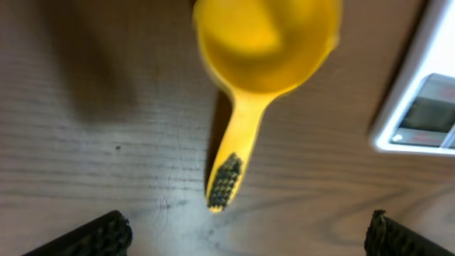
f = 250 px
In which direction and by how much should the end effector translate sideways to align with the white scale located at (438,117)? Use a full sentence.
Laterally, the white scale lies away from the gripper tips by 14.4 cm to the right.
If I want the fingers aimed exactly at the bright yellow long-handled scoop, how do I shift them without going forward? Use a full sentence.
Relative to where the gripper currently aims, the bright yellow long-handled scoop lies 1.1 cm to the right and 6.1 cm up.
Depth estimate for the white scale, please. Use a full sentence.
Looking through the camera, the white scale is about 19.1 cm away.
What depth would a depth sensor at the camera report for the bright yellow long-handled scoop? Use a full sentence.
As far as I can tell, the bright yellow long-handled scoop is 14.2 cm from the camera.
